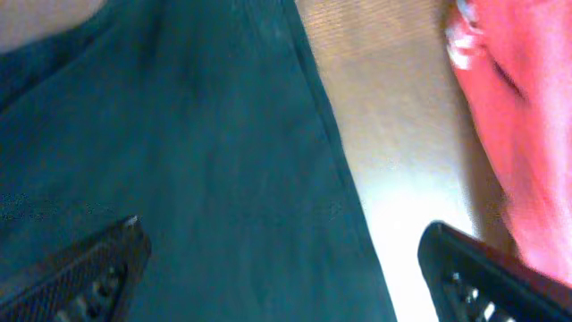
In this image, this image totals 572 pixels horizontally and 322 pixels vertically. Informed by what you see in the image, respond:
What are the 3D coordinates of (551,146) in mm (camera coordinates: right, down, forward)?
(154, -8, 165)

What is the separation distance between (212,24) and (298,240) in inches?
6.41

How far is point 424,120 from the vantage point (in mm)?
205

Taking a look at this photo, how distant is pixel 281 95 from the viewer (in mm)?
201

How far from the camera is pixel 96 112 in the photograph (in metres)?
0.20

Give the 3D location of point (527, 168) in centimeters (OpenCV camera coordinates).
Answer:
(15.0, 0.5, 17.6)

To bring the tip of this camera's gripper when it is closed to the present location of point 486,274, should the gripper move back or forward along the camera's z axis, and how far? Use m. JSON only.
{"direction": "back", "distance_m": 0.031}

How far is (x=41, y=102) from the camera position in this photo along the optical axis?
0.20m

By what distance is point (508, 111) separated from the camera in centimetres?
17.9

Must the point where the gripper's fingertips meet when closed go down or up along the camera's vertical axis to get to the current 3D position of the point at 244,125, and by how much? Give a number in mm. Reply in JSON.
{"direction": "up", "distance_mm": 59}

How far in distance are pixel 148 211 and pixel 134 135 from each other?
0.182ft

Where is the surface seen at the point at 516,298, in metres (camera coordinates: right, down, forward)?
(0.046, 0.027, 0.056)

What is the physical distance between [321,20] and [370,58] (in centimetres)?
4.3

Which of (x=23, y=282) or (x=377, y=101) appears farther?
(x=377, y=101)

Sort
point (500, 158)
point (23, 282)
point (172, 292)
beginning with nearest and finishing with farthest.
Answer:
point (23, 282) → point (500, 158) → point (172, 292)

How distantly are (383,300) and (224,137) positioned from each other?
0.17 metres

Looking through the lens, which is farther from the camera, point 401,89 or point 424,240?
point 401,89

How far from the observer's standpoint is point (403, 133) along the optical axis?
206mm

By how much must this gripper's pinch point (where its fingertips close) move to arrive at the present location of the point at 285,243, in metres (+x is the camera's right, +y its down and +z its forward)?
(0.002, 0.027, 0.120)

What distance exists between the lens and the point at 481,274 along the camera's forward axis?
6.5 centimetres

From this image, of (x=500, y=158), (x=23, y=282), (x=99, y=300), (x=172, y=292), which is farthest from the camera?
(x=172, y=292)

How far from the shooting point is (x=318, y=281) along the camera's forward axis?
21.9 cm

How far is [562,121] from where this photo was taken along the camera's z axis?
0.534ft

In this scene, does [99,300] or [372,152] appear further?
[372,152]

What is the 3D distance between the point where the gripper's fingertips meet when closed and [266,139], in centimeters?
12.1

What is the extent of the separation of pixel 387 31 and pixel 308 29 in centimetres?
5.4

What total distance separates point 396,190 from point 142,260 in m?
0.17
